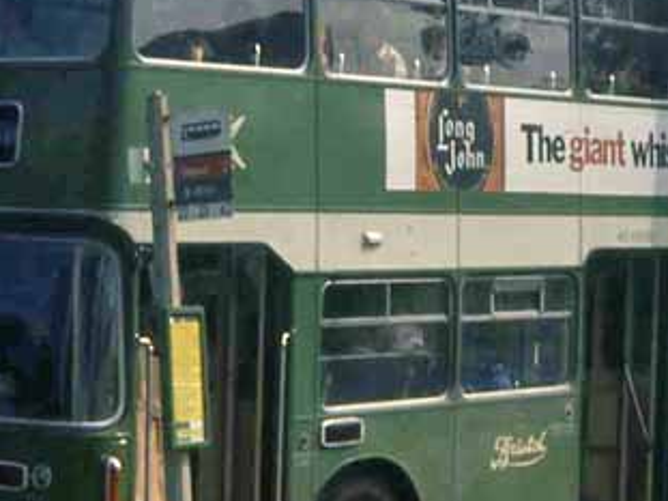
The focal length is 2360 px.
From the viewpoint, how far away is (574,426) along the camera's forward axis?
1597 cm

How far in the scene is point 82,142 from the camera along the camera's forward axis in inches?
476

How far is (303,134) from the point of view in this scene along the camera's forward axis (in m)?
13.5

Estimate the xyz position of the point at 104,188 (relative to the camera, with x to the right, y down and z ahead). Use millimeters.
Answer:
(-1174, -318, 12031)

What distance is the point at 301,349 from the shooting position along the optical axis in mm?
13522

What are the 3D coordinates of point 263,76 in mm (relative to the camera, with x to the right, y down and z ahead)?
(-396, -973, 13204)

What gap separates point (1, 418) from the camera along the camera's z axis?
12145 mm

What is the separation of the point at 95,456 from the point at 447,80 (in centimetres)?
398

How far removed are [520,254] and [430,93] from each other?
1460 millimetres

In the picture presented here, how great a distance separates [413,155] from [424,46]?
0.72 m

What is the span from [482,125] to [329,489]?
2.67 meters

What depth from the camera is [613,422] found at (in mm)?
17245

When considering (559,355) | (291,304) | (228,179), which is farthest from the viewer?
(559,355)

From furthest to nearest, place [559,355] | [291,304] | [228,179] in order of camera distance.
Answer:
[559,355] → [291,304] → [228,179]

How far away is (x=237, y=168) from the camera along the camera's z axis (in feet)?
42.6

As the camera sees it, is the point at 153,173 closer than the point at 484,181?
Yes

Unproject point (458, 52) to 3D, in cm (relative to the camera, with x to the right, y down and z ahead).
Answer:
(78, -124, 1484)

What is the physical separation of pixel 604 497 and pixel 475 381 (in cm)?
274

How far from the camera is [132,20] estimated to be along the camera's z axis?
12.2m

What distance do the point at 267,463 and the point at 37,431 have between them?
6.05 feet

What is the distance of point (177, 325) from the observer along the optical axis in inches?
443

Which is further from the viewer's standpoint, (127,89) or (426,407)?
(426,407)

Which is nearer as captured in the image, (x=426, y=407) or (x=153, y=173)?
(x=153, y=173)
